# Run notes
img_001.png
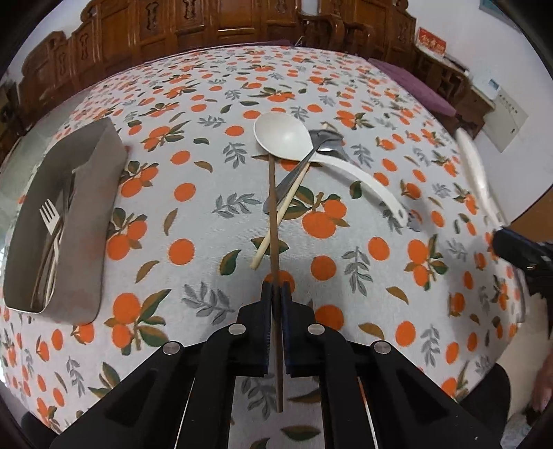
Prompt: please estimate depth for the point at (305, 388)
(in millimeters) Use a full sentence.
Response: Along the camera's viewing axis, the point at (305, 388) is 113 millimetres out.

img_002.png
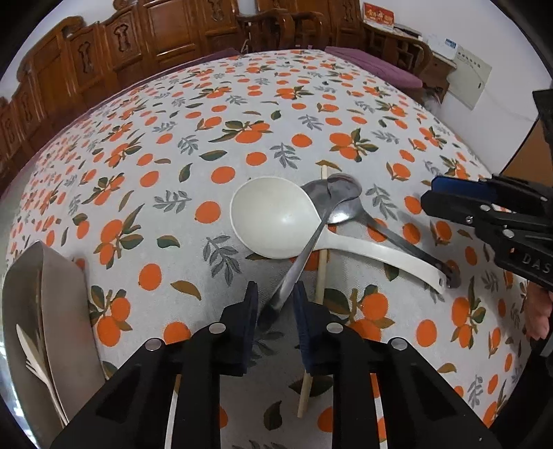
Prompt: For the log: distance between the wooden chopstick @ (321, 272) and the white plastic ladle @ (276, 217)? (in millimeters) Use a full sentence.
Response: The wooden chopstick @ (321, 272) and the white plastic ladle @ (276, 217) are 47 millimetres apart.

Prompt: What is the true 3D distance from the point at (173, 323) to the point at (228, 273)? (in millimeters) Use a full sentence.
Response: Measured in 3D, the distance from the point at (173, 323) to the point at (228, 273) is 52 millimetres.

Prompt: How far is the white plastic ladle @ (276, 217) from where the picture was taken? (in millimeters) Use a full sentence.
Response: Relative to the camera, the white plastic ladle @ (276, 217) sits at a depth of 140 millimetres.

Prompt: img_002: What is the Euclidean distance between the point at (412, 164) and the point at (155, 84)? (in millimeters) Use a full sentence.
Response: The actual distance between the point at (412, 164) and the point at (155, 84) is close to 508 millimetres.

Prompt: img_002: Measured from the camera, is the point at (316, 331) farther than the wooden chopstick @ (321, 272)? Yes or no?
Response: No

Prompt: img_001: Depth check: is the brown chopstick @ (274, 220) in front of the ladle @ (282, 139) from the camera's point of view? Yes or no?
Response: Yes

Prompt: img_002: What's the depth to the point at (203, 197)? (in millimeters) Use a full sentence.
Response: The depth at the point at (203, 197) is 168 millimetres.

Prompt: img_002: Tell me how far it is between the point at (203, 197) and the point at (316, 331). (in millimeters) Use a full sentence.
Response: The distance from the point at (203, 197) to the point at (316, 331) is 138 millimetres.

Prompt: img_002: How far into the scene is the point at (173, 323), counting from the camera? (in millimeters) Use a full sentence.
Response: Seen from the camera, the point at (173, 323) lies at a depth of 121 millimetres.

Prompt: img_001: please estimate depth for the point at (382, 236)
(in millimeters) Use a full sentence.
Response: The estimated depth of the point at (382, 236) from the camera is 168 millimetres.

